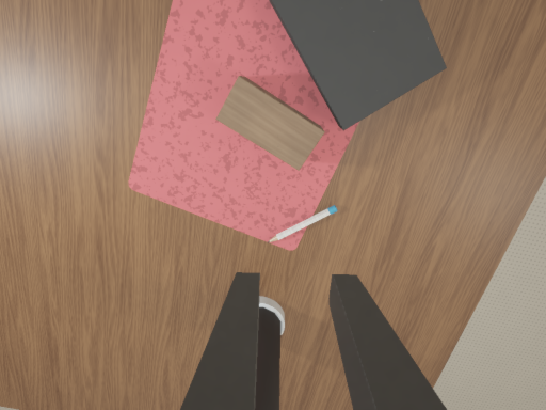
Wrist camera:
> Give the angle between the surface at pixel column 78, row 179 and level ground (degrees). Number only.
0
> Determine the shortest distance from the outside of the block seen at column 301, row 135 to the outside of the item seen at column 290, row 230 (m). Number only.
0.084
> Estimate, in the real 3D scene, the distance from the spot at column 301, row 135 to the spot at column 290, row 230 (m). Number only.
0.157
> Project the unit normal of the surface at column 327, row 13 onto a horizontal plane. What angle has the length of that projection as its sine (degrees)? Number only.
0
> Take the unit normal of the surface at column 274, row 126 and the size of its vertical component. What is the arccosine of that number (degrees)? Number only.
0
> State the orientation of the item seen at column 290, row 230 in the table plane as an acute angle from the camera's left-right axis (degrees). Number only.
30
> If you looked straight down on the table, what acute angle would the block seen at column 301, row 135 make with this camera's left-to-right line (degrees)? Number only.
32
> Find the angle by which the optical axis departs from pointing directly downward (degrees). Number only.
21
